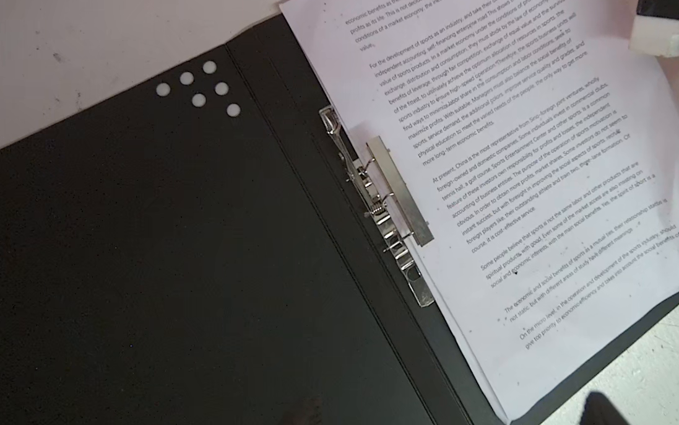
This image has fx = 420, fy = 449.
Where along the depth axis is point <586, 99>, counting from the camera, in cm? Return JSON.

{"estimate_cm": 27.2}

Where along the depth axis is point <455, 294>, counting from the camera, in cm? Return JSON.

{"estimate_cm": 27.0}

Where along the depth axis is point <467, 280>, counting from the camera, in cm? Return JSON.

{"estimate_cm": 27.0}

